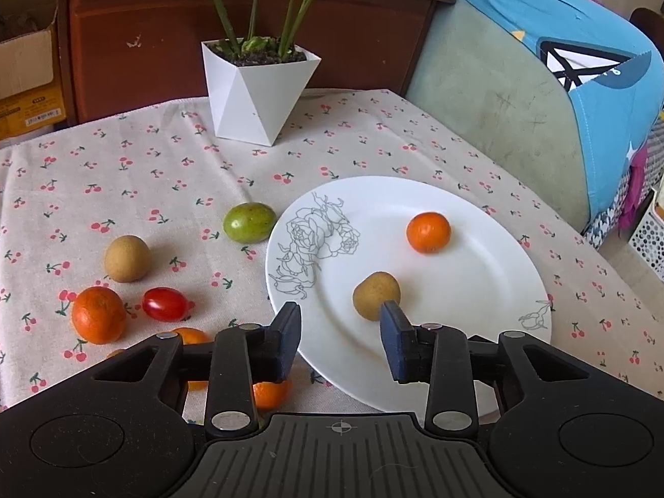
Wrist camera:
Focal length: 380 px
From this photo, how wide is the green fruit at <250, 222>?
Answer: Approximately 0.034 m
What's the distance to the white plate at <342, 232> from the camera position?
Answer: Approximately 0.273 m
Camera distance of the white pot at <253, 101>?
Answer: Approximately 0.301 m
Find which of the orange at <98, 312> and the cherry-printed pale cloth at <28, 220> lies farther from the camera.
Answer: The cherry-printed pale cloth
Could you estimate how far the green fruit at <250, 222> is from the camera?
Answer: Approximately 0.239 m
